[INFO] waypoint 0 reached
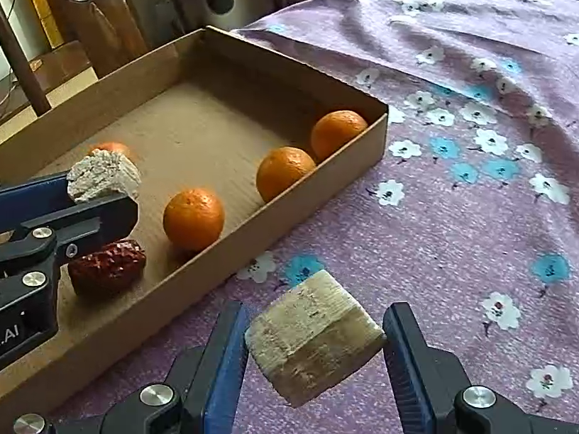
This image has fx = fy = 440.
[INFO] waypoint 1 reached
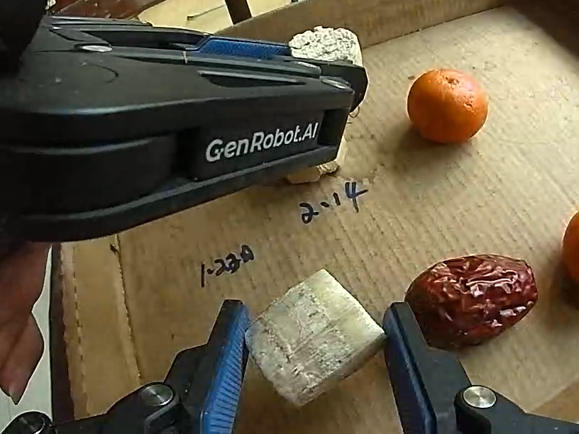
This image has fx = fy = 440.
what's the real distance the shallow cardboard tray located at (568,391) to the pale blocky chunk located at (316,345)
0.086m
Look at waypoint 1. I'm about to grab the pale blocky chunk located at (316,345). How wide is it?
0.031m
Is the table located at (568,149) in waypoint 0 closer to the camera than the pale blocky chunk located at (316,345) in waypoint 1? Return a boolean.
False
